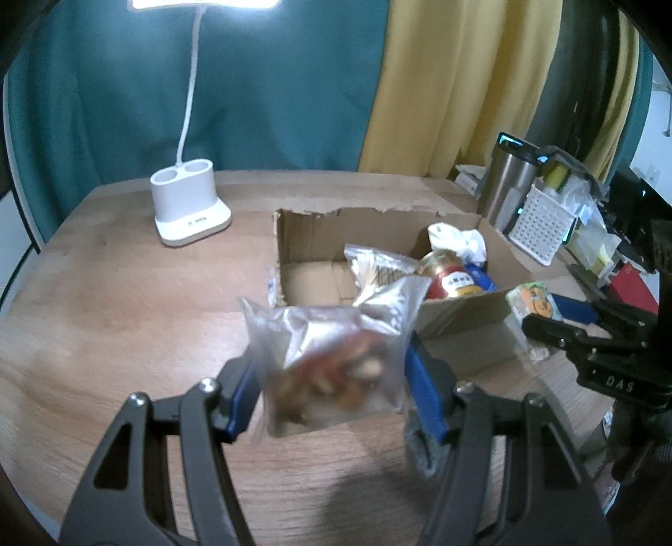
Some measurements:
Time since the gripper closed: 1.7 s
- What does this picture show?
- A gripper holds a clear plastic bag of reddish-brown pieces above a wooden table, with an open cardboard box of items, a white lamp and another gripper nearby, and teal and yellow curtains behind.
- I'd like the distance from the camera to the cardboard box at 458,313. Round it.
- 0.20 m
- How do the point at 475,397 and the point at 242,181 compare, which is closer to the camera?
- the point at 475,397
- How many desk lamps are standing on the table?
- There is one desk lamp on the table.
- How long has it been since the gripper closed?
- 1.7 seconds
